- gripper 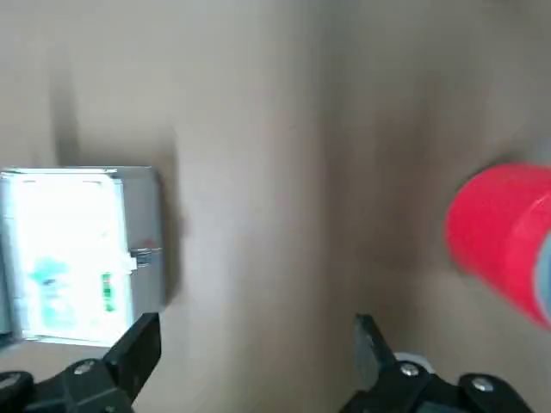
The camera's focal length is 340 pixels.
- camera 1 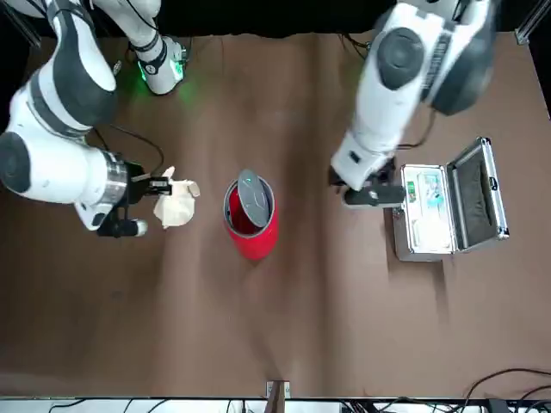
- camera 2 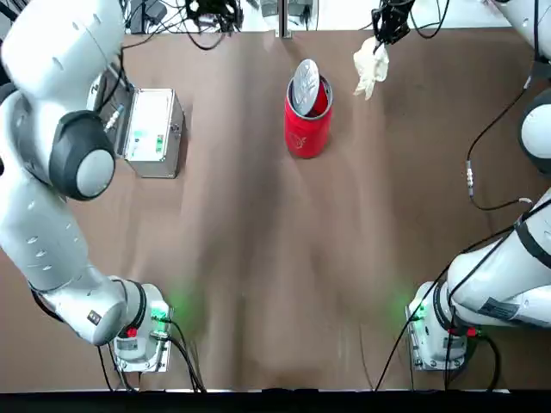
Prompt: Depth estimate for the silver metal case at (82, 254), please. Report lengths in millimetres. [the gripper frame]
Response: 479mm.

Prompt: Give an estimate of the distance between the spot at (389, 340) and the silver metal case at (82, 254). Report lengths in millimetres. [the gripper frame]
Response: 501mm.

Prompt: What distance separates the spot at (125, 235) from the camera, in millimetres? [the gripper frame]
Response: 493mm.

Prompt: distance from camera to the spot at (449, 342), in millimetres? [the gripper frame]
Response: 550mm.

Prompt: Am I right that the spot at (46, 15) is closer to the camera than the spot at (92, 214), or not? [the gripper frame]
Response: No.

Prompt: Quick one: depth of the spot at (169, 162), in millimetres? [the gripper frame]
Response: 550mm.

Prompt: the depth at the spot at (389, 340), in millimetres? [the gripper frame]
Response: 558mm.

